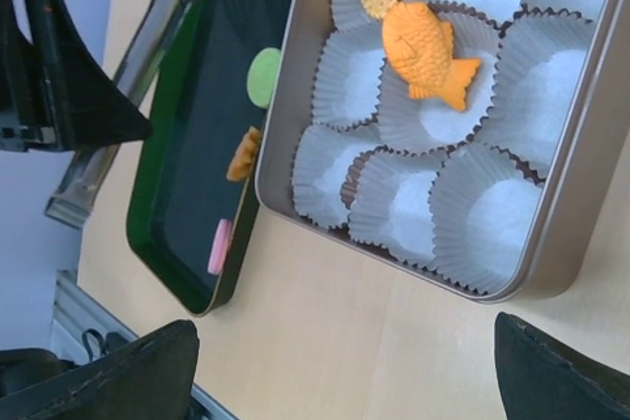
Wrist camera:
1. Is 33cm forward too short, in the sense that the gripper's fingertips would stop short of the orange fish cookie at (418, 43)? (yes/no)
No
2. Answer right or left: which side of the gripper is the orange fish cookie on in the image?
Right
